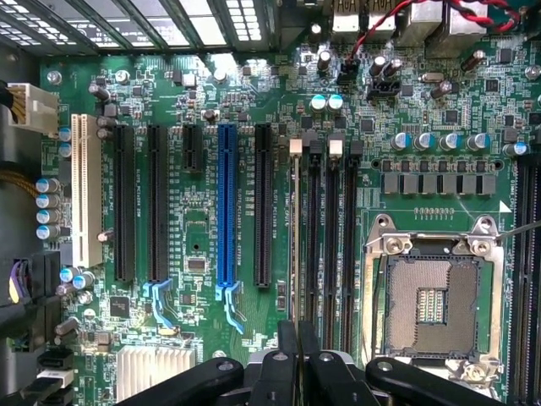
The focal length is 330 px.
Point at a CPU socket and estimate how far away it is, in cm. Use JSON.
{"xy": [431, 304], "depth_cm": 18.6}
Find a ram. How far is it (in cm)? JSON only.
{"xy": [294, 246], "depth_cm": 18.4}
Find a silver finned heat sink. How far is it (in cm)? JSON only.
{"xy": [152, 370], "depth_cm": 19.3}
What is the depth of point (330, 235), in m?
0.19
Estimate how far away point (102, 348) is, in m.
0.20
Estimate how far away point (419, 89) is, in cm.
18.3
